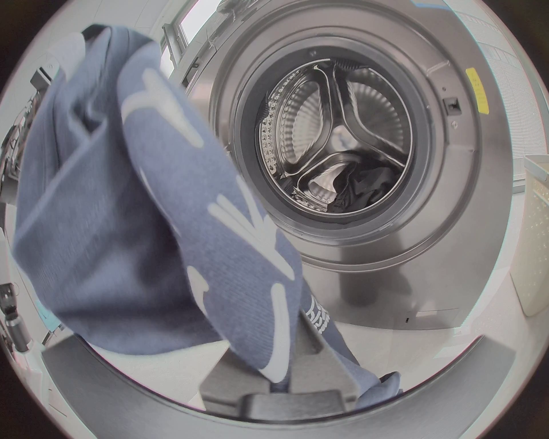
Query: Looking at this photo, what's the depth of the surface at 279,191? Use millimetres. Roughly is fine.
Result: 350 millimetres
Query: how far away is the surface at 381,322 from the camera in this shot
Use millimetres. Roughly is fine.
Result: 273 millimetres
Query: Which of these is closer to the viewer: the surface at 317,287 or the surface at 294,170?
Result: The surface at 317,287
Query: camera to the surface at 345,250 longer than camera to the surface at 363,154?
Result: No
